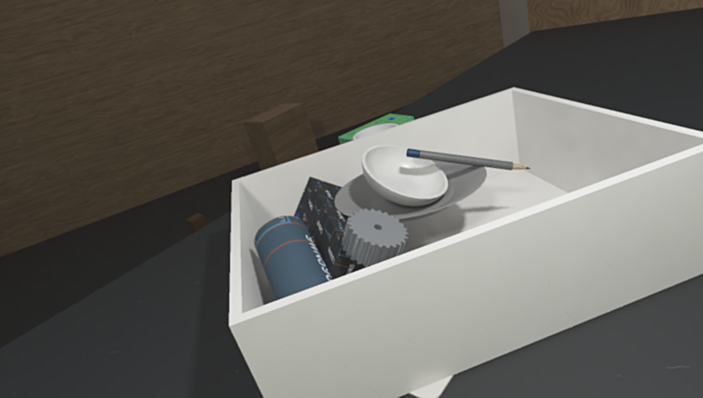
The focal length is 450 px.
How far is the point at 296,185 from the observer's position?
58.1cm

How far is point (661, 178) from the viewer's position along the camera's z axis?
0.339 m

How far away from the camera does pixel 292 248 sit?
39.4cm

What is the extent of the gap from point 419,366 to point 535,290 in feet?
0.359

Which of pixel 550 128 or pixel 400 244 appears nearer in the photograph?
pixel 400 244

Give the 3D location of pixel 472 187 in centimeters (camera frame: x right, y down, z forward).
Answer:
(12.3, -1.1, 45.0)

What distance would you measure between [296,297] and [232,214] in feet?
0.625

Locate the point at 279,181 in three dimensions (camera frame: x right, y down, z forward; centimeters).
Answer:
(-9.2, -2.3, 57.3)

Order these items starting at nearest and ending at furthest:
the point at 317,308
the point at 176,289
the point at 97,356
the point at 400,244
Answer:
the point at 317,308 → the point at 400,244 → the point at 97,356 → the point at 176,289

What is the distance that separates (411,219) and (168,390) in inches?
11.47

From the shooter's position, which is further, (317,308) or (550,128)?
(550,128)

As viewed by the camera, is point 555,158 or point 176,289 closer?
point 555,158

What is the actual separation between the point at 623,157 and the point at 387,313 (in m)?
0.303

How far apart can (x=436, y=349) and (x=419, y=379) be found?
0.030 metres

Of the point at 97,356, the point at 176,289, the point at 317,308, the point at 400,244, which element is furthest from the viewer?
the point at 176,289

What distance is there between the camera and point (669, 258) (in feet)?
1.224

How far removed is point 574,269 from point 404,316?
14.2 centimetres

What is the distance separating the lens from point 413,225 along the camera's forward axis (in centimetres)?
58.6

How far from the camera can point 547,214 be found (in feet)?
1.069

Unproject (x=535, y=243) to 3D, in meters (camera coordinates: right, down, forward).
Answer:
(0.137, 0.033, 0.333)

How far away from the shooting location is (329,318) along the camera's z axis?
0.314 m

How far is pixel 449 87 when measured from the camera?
46.74 inches

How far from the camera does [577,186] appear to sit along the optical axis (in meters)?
0.536
